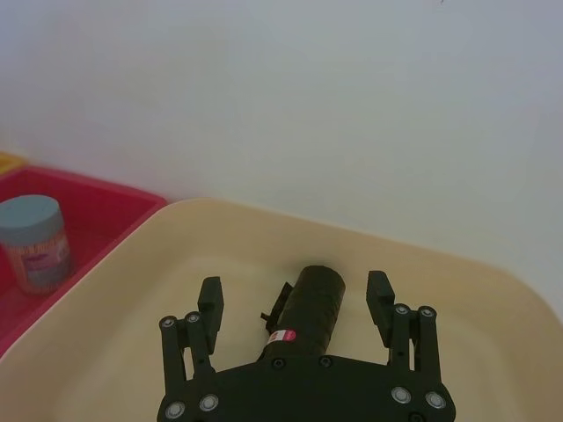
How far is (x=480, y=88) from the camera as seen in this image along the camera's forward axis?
0.256 metres

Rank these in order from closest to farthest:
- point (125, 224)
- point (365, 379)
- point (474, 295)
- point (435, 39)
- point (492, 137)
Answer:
point (365, 379)
point (435, 39)
point (492, 137)
point (474, 295)
point (125, 224)

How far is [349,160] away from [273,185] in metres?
0.079

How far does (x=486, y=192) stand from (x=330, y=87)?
161 mm

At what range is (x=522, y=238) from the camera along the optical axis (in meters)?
0.306

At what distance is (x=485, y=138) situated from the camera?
10.74 inches

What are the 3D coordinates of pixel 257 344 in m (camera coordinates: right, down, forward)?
(-0.023, 0.119, 0.307)

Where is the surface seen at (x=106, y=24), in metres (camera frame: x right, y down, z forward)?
(-0.154, -0.163, 0.297)

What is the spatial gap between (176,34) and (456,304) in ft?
1.185

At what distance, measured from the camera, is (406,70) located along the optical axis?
26.1 centimetres

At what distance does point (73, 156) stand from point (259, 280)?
247 millimetres

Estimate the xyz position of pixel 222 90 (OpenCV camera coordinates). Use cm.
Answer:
(-5.3, -10.6, 30.3)

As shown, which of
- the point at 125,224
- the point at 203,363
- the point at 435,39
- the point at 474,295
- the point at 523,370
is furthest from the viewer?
the point at 125,224

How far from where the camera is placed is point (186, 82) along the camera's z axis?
30.7 centimetres

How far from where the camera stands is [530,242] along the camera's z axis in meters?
0.306

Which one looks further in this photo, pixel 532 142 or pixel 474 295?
pixel 474 295

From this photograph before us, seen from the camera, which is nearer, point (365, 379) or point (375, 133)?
point (365, 379)

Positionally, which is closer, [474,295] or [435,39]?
[435,39]

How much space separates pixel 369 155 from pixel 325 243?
9.9 cm

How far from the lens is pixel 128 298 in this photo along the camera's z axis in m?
0.298

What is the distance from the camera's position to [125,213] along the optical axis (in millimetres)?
365

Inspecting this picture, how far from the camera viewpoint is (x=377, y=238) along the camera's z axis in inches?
13.13

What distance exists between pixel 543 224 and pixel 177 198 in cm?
34.9
